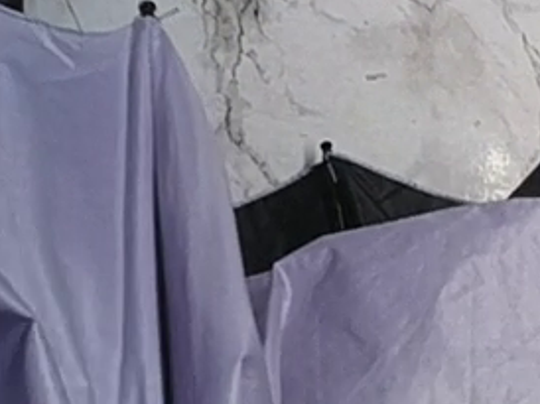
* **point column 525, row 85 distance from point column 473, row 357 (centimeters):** 16.2
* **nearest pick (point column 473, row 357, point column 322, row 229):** point column 473, row 357
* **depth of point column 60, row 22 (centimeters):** 24.7
